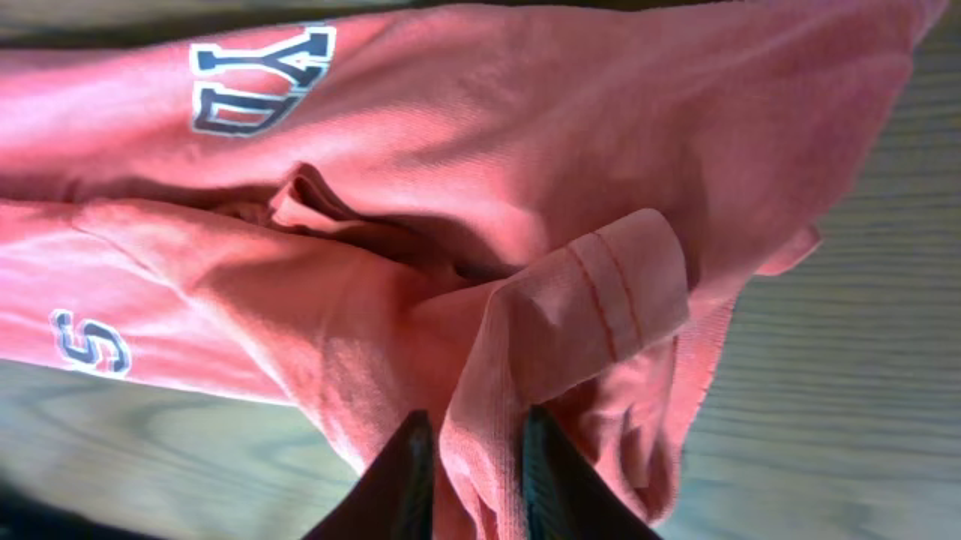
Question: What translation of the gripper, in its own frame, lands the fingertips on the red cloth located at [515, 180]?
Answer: Head 11 millimetres right, 35 millimetres up and 70 millimetres forward.

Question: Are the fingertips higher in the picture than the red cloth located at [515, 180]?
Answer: No.

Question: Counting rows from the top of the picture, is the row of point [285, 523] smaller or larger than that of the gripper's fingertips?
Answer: The row number is larger for point [285, 523].

